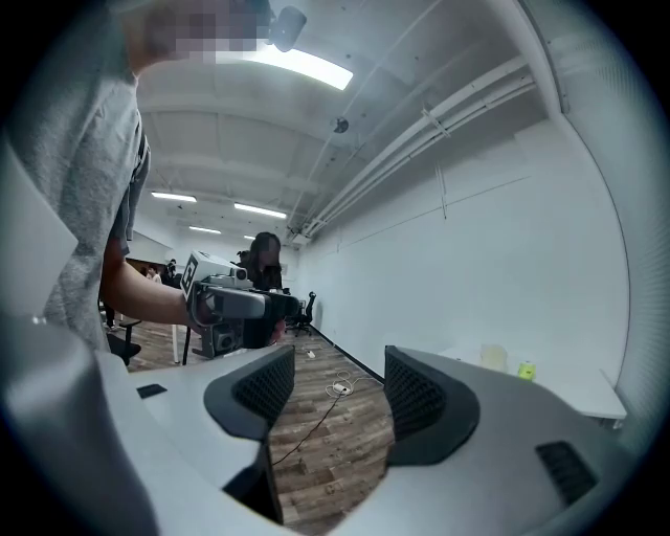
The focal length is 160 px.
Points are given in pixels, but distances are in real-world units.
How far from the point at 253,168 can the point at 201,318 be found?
3906 mm

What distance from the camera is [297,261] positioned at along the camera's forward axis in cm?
578.1

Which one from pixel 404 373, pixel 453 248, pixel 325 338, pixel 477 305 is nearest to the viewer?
pixel 404 373

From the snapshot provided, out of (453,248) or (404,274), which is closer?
(453,248)

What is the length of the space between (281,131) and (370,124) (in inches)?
59.45

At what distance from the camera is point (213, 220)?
477.3 centimetres

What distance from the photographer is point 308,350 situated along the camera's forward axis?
2779 mm

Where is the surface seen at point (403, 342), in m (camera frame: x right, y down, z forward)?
(0.779, 0.856, 1.658)

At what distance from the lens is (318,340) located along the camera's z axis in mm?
3390

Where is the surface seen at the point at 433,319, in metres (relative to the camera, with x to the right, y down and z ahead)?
(0.968, 0.506, 1.389)

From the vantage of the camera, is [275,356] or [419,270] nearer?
[275,356]

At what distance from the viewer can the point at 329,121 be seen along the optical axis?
1.956 meters

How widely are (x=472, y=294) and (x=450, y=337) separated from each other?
434mm

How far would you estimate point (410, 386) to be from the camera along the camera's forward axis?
0.064 metres

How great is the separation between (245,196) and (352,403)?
5.027 meters

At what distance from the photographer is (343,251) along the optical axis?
10.935 feet

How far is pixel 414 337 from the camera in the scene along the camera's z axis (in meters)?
1.552
